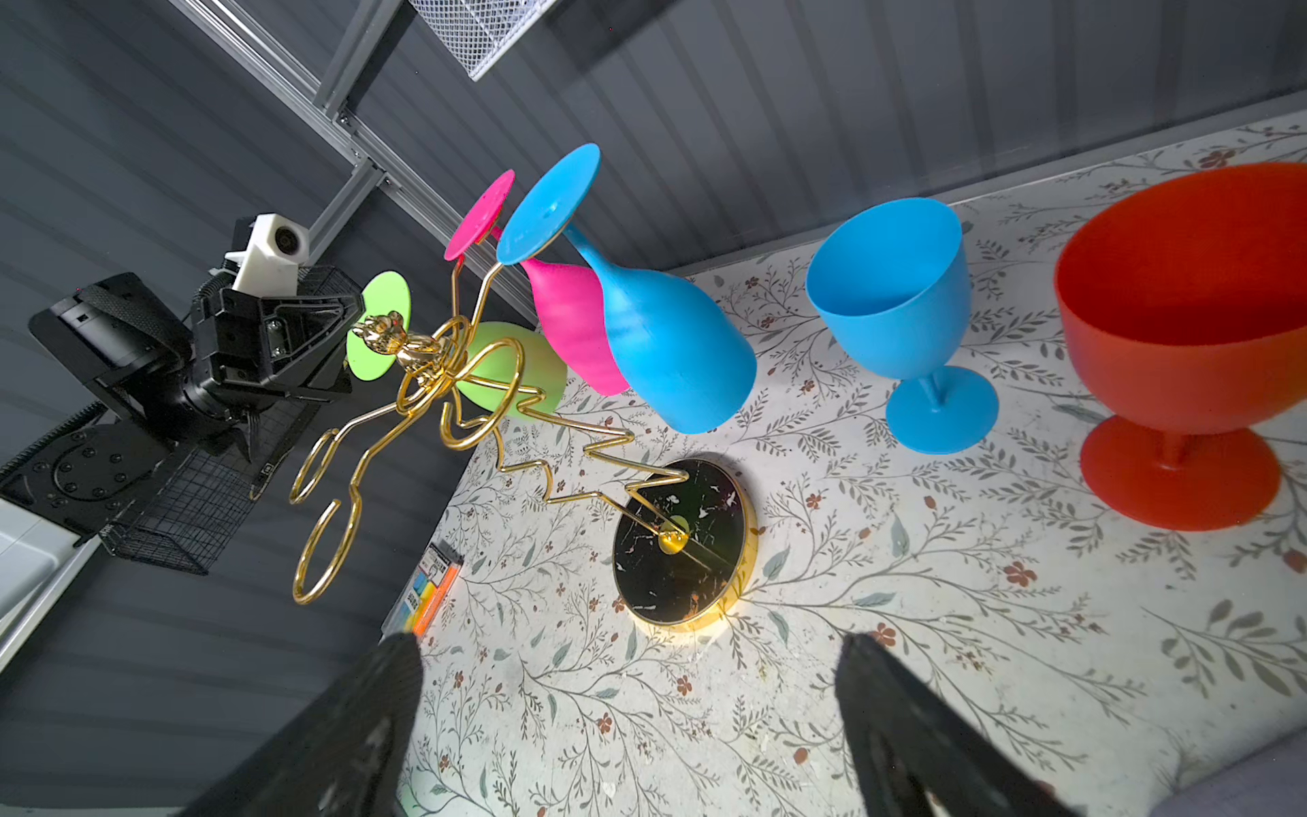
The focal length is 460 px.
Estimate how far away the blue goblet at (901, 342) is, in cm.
33.8
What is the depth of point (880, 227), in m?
0.292
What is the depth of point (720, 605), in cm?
38.3
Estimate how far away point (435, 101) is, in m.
0.646
